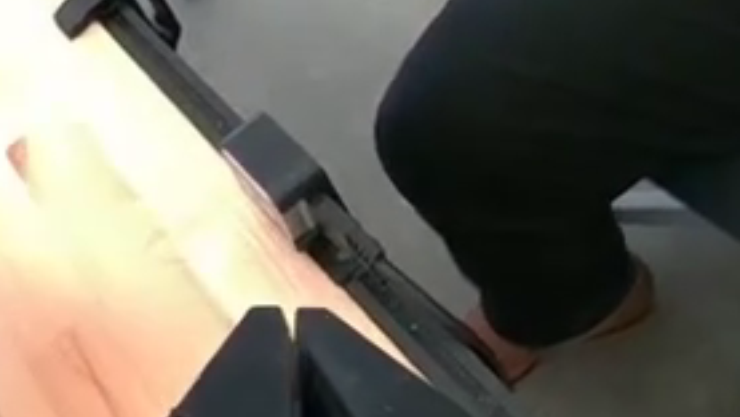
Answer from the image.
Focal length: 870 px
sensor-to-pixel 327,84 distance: 148 centimetres.
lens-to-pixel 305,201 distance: 35 centimetres.
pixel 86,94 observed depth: 47 centimetres.
